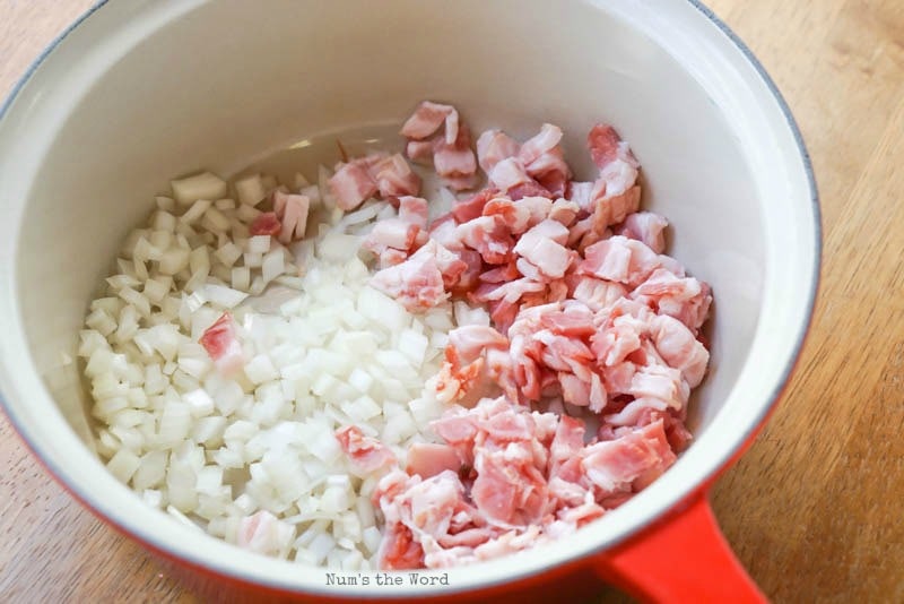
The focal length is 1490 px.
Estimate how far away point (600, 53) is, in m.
0.51
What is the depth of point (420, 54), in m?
0.55
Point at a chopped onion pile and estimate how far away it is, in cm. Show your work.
Location: (279, 382)
Opposite edges: (177, 182), (347, 569)
Apparent span = √((347 - 177)² + (569 - 182)²) = 423 px
Physical span ≈ 14.4 cm
Depth = focal length × physical span / apparent span = 1490 × 14.4 / 423 = 50.7 cm
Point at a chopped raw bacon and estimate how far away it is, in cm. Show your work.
Location: (536, 344)
Opposite edges: (519, 548), (553, 127)
Apparent span = √((553 - 519)² + (548 - 127)²) = 422 px
Physical span ≈ 14.1 cm
Depth = focal length × physical span / apparent span = 1490 × 14.1 / 422 = 49.8 cm
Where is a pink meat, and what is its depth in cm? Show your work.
Location: (627, 459)
Opposite edges: (587, 475), (668, 443)
Apparent span = √((668 - 587)² + (475 - 443)²) = 87 px
Physical span ≈ 2.7 cm
Depth = focal length × physical span / apparent span = 1490 × 2.7 / 87 = 46.2 cm
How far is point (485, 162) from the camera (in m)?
0.55
